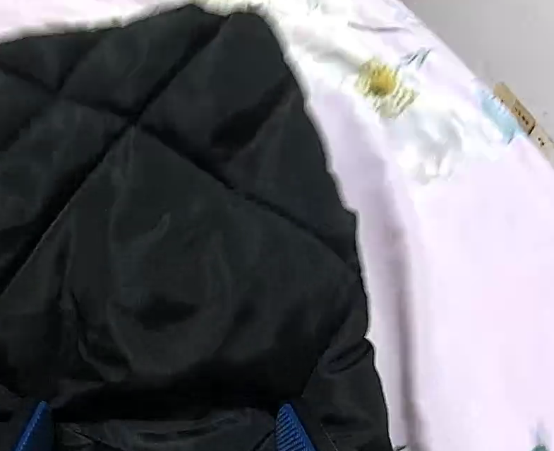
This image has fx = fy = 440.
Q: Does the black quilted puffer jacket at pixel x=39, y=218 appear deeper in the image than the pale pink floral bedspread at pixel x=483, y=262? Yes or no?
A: No.
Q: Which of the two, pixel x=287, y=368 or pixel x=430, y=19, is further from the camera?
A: Pixel x=430, y=19.
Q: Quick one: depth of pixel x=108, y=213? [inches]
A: 4.3 inches.
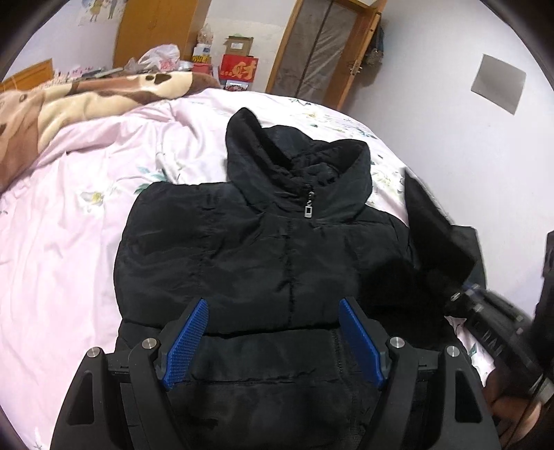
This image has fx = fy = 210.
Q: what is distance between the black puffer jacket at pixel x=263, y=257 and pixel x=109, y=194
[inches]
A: 11.1 inches.
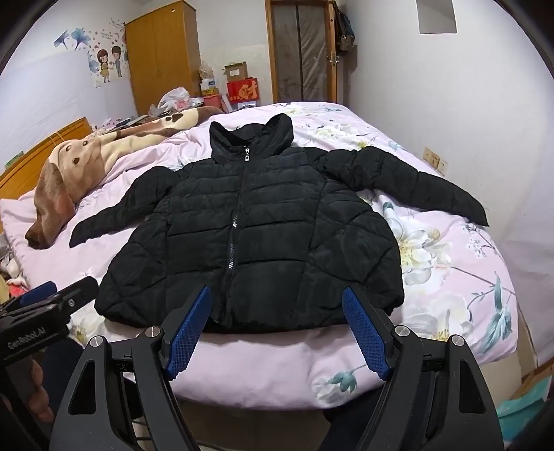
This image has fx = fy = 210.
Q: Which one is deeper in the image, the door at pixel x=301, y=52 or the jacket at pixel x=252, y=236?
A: The door.
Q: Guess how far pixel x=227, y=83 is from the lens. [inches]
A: 90.1 inches.
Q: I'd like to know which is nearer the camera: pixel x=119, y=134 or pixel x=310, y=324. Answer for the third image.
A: Pixel x=310, y=324.
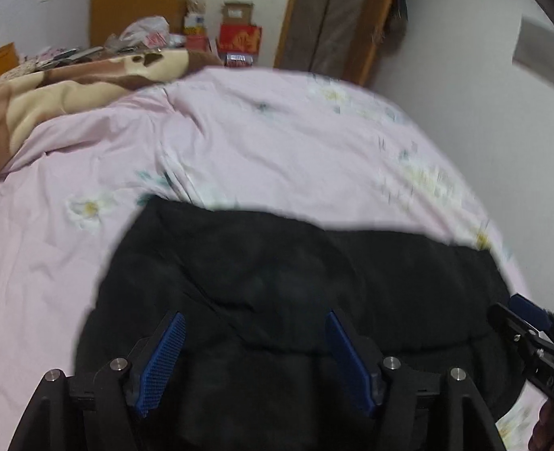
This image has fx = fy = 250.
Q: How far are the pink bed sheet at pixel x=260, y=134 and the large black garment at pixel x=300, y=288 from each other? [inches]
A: 16.3 inches.
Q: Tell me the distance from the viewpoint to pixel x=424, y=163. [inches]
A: 22.7 inches.
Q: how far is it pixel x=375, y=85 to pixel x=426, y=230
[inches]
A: 94.0 inches.
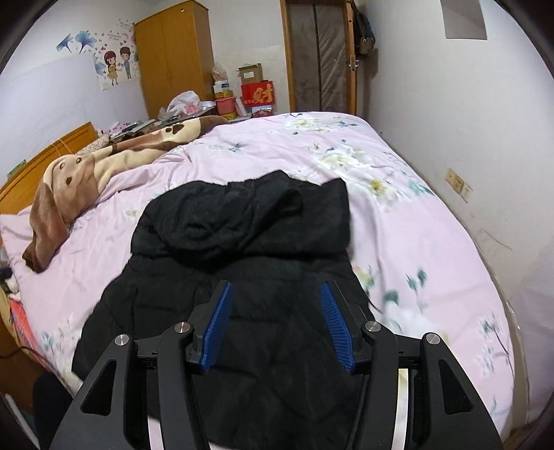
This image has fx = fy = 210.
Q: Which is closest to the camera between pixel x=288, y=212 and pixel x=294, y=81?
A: Pixel x=288, y=212.
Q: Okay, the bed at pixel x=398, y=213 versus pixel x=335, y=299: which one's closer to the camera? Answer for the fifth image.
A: Pixel x=335, y=299.
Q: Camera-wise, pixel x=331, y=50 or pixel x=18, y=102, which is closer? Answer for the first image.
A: Pixel x=18, y=102.
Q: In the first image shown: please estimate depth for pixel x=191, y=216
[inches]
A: 4.6 inches.
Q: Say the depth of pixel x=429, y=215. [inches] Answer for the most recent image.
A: 14.7 inches.
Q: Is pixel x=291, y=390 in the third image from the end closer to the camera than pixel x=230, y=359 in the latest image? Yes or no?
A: Yes.
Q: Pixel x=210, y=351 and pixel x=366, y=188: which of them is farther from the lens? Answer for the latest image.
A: Pixel x=366, y=188.
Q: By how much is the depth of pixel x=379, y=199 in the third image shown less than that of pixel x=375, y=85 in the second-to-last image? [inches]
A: 68.9 inches.
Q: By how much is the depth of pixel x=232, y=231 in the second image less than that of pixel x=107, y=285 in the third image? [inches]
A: 1.6 inches.
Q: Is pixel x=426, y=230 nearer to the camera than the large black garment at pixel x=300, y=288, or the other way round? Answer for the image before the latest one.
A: The large black garment at pixel x=300, y=288.
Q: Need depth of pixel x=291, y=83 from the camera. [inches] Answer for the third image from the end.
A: 102.6 inches.
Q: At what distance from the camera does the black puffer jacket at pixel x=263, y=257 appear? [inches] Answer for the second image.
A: 9.0 inches.
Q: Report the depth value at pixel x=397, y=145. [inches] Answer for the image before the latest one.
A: 24.9 inches.
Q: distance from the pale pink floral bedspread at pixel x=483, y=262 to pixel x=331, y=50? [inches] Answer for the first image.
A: 7.6 inches.
